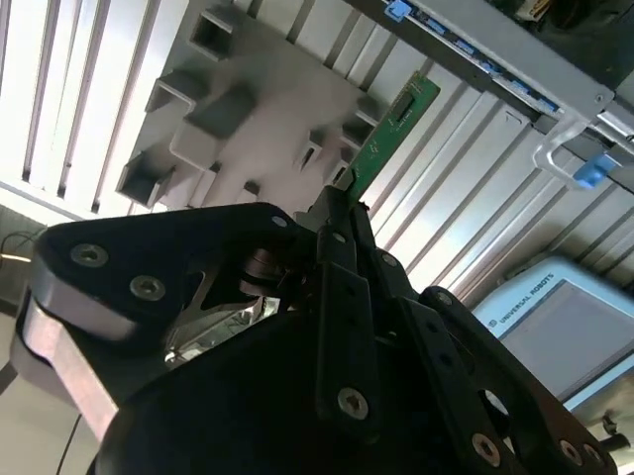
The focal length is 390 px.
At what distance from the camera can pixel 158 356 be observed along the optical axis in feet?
0.245

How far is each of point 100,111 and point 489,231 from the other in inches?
17.01

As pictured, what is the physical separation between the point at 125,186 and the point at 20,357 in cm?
34.1

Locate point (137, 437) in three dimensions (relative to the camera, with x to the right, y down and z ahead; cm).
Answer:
(-2.5, 2.8, 5.3)

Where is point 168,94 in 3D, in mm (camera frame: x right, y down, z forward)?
(-137, -131, 365)

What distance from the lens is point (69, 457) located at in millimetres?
1405

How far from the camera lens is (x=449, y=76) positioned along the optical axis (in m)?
0.358

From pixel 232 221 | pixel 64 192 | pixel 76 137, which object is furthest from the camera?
pixel 64 192

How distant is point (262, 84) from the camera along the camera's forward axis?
367mm

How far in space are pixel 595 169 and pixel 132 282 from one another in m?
0.260

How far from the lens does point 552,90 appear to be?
0.203 metres

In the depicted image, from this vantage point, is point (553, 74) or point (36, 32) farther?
point (36, 32)

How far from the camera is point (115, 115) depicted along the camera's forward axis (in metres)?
0.394

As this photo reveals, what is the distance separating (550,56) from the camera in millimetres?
195

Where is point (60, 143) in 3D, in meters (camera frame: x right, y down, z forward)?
(-0.272, -0.097, 0.414)

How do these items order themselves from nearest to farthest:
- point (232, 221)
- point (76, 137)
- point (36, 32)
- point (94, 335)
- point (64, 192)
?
point (94, 335) → point (232, 221) → point (36, 32) → point (76, 137) → point (64, 192)

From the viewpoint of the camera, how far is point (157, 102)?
1.159ft

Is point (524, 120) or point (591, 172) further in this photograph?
point (524, 120)

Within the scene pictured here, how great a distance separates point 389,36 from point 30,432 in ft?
5.686

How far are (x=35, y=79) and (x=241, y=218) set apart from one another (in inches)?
15.77

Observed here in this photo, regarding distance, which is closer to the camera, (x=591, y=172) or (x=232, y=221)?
(x=232, y=221)

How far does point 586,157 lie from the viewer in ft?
0.809

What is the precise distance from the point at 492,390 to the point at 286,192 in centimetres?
33.9
